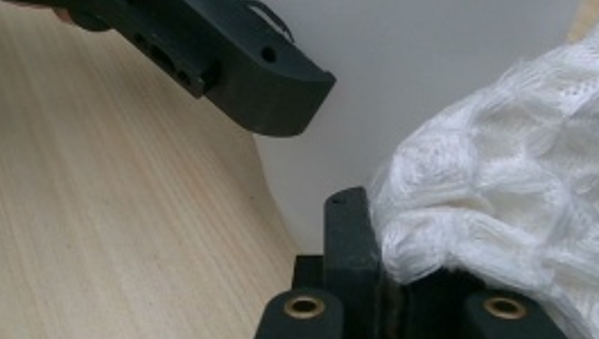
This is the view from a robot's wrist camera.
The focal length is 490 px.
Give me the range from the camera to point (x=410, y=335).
7.4 cm.

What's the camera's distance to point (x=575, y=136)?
7.9 cm.

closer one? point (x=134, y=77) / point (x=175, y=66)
Point (x=175, y=66).

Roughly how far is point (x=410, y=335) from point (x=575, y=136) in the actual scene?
4.3 cm.

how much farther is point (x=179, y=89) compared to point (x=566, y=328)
16.0 cm.

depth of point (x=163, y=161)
20.8 cm.

